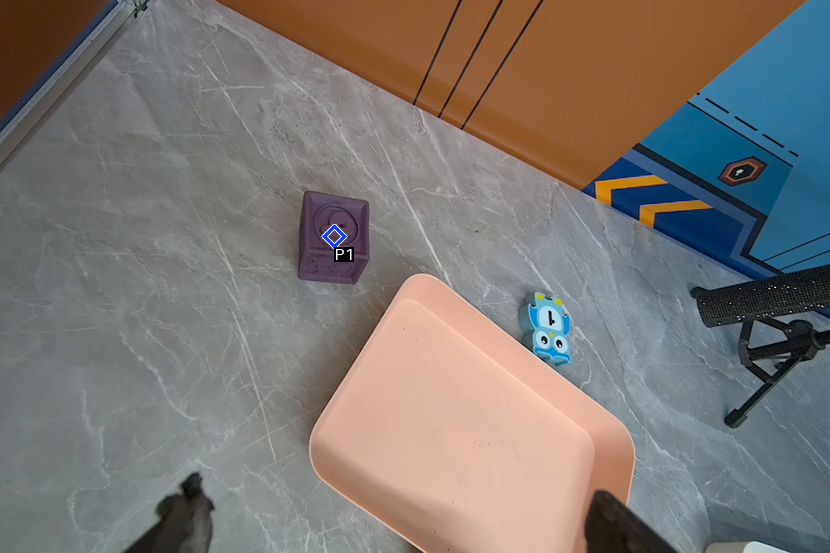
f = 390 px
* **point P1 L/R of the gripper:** left
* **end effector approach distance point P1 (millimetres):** 245
